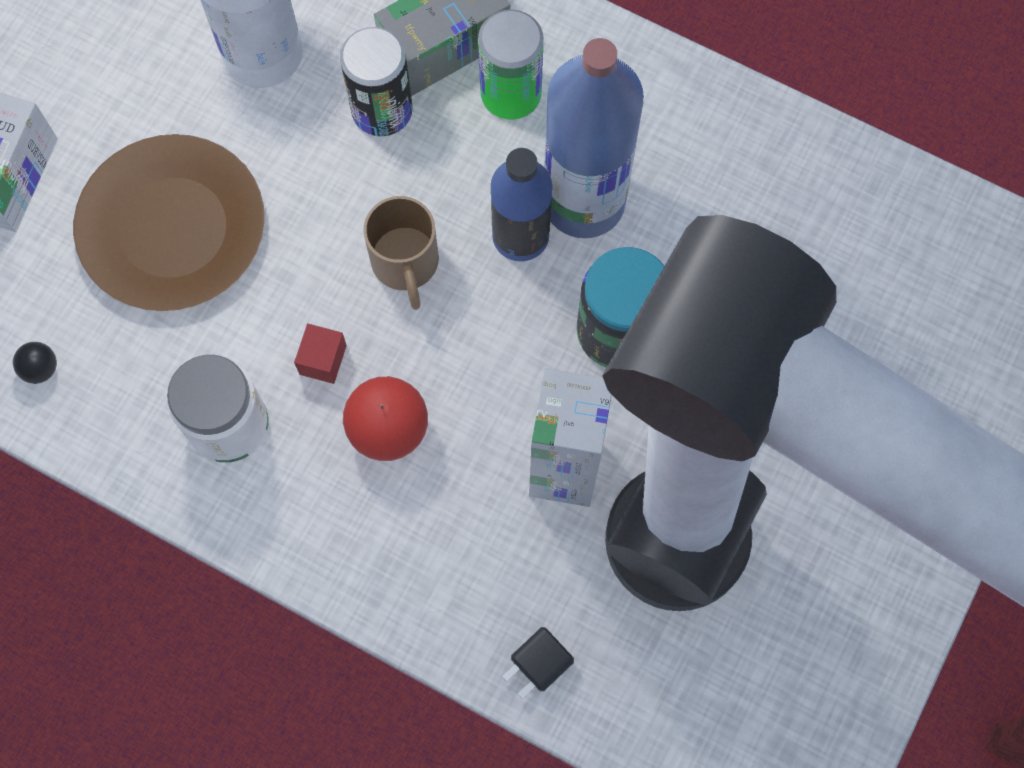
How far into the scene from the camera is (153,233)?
161.3 cm

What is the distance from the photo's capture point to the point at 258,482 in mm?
1539

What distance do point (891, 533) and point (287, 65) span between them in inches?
31.28

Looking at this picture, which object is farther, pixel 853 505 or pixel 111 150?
pixel 111 150

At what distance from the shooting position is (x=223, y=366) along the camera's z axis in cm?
145.6

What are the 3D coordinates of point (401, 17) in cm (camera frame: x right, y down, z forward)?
(-11.5, -38.2, 160.7)

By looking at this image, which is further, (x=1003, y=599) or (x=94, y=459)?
(x=1003, y=599)

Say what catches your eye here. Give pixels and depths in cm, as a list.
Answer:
- mug [399, 240]: 161.1 cm
- bottle [521, 206]: 148.3 cm

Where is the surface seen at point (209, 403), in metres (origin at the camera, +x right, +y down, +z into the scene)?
(-0.283, 0.018, 1.445)

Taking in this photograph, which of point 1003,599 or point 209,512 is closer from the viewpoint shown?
point 209,512

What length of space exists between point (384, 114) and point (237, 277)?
0.23m

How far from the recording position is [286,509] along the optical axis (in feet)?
5.02

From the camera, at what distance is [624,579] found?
147.9cm

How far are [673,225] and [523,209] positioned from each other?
0.682 ft

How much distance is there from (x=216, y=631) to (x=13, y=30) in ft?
3.30

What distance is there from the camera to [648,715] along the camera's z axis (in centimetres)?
147.3

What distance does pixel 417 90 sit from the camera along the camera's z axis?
165.9cm

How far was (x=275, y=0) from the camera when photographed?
1533mm
